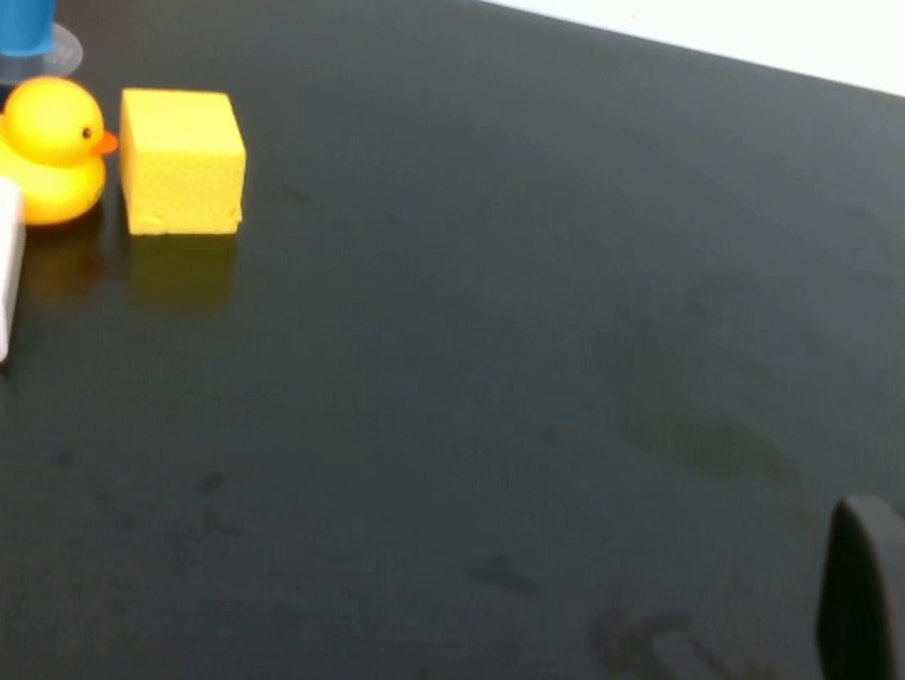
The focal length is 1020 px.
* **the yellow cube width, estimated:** 52 mm
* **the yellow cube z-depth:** 433 mm
